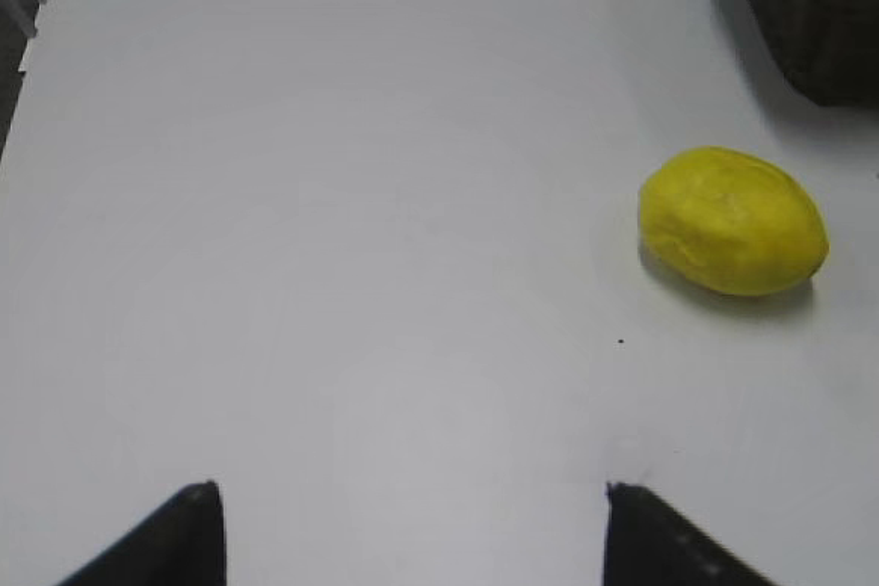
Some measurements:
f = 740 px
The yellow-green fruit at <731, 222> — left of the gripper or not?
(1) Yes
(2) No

2

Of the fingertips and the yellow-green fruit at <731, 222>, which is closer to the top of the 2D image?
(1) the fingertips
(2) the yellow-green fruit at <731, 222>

2

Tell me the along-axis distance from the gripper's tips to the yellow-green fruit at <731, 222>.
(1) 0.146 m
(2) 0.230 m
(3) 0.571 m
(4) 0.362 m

2

